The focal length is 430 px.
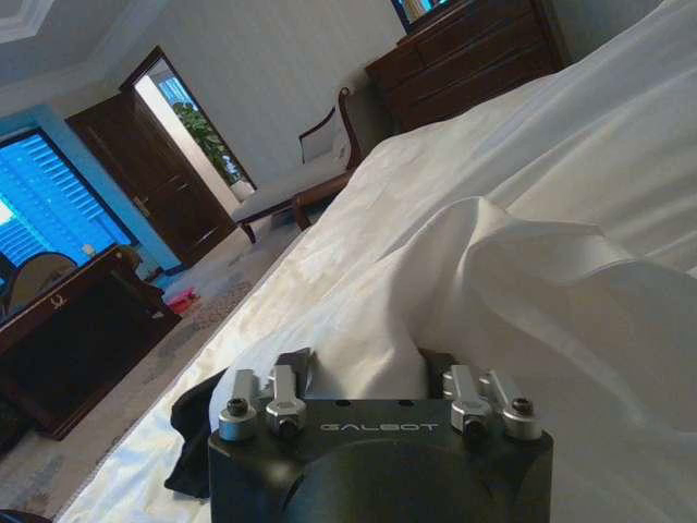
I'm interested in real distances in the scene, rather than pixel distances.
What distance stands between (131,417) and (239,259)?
1.875 meters

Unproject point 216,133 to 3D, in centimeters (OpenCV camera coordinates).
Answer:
(-136.9, -141.5, 457.9)

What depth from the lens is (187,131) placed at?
5.363 metres

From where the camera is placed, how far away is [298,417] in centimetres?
14.0

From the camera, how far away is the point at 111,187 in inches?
183.07

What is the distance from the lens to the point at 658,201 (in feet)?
1.059

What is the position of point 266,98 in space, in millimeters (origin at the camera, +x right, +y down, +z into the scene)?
(-737, -1592, 4072)

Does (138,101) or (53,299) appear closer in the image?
(53,299)

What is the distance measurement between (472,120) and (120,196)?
14.543ft

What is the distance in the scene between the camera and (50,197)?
14.404ft

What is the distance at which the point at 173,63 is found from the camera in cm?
427.7

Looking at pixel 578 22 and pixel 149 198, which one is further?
pixel 149 198

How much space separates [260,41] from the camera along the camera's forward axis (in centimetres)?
374.7

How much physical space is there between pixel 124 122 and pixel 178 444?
4924 millimetres

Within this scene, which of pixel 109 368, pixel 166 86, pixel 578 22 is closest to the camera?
pixel 578 22

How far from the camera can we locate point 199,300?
3733mm

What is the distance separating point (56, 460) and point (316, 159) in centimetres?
299.2

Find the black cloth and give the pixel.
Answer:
[202, 437]
